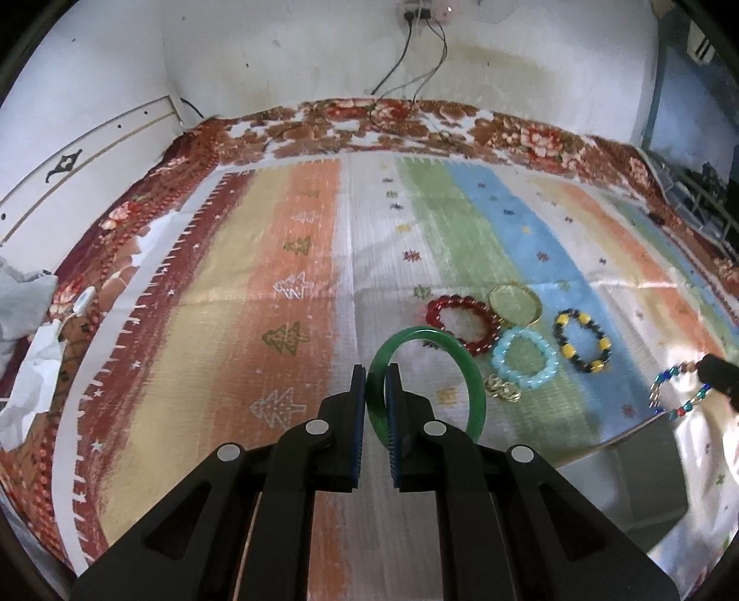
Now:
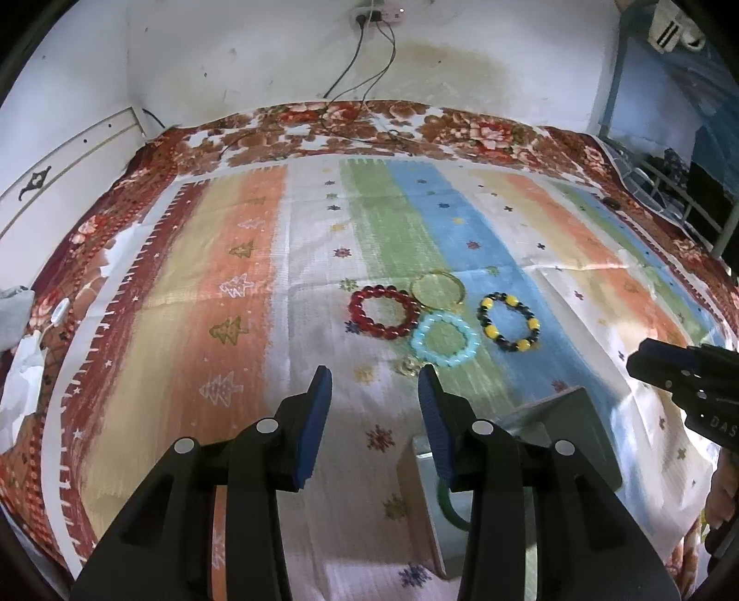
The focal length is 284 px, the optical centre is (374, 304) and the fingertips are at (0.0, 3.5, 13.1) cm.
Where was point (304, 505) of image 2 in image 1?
[378, 545]
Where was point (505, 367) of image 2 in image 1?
[582, 389]
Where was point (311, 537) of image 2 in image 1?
[386, 579]
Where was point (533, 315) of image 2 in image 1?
[604, 335]
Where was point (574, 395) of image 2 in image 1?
[654, 422]
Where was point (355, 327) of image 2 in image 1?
[434, 341]
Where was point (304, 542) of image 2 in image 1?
[378, 584]
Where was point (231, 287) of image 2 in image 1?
[287, 287]
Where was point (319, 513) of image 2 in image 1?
[397, 554]
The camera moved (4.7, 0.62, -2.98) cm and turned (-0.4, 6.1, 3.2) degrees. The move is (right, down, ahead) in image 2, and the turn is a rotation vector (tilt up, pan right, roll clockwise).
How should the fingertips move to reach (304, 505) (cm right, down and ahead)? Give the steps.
Match in image 1: (378, 545)
Lens distortion: too large to triangulate
Estimated depth: about 16.0 cm
Right of the camera: about -5.0 cm
Down from the camera: about 14.2 cm
From the fingertips = (right, down, depth) - fingertips = (-5.0, 14.2, 16.0) - (0.0, 3.5, 13.1) = (-5.0, 10.7, 2.9) cm
Is that point where the fingertips would close? no
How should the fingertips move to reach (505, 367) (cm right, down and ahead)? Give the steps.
Match in image 1: (582, 389)
Lens distortion: too large to triangulate
Estimated depth: about 26.1 cm
Right of the camera: about 13.3 cm
Down from the camera: about 6.3 cm
From the fingertips = (right, down, depth) - fingertips = (13.3, 6.3, 26.1) - (0.0, 3.5, 13.1) = (13.3, 2.8, 13.0) cm
Is that point where the fingertips would close? no
